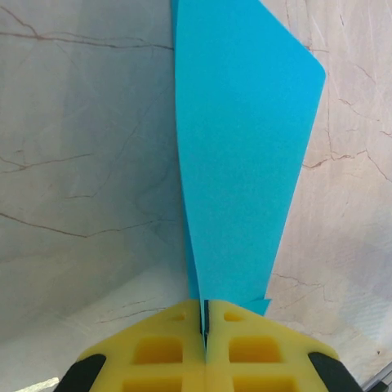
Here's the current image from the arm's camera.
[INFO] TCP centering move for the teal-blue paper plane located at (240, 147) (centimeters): 1.3 to the right; 3.8 up
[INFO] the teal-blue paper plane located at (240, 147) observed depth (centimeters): 11.5
